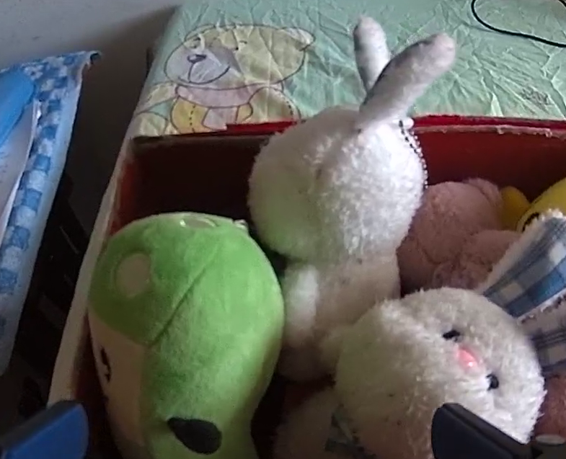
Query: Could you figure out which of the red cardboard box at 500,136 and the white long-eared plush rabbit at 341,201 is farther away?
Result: red cardboard box
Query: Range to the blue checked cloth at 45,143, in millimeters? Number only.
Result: 497
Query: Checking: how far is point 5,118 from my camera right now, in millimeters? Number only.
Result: 502
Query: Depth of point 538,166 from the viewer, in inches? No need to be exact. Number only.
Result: 10
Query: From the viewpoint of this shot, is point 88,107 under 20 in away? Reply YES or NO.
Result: NO
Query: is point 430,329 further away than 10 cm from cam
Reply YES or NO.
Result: YES
